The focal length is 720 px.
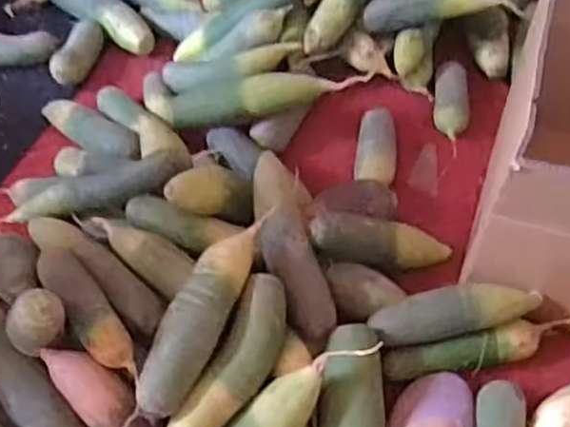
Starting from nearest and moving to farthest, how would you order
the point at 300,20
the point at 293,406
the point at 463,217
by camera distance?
the point at 293,406, the point at 463,217, the point at 300,20

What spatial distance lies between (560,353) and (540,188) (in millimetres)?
241

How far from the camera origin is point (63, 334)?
0.694 metres

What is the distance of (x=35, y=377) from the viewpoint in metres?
0.681

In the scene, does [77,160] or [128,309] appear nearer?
[128,309]

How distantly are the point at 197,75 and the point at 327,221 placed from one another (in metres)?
0.340

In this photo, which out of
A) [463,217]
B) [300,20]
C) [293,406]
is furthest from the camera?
[300,20]

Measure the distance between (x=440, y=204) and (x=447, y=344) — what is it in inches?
10.49

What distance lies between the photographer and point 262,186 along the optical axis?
0.820m

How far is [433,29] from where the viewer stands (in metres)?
1.065

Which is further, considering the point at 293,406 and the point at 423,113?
the point at 423,113

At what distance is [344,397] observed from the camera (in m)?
0.724

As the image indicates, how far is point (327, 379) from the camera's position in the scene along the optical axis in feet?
2.415

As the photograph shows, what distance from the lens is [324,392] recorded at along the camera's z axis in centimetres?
73.7

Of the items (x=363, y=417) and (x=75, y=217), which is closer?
(x=363, y=417)

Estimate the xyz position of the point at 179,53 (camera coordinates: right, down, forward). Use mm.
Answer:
(-164, -247, 1126)

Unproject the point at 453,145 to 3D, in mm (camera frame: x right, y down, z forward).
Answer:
(237, -95, 1021)

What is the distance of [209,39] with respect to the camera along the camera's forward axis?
1093 millimetres

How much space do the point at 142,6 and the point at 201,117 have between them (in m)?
0.323

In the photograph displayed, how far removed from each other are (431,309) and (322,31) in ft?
1.524

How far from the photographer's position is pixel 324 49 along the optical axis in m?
1.056

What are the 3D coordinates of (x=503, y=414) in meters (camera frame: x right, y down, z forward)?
(0.229, 0.210, 0.740)

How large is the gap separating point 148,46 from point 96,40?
84mm
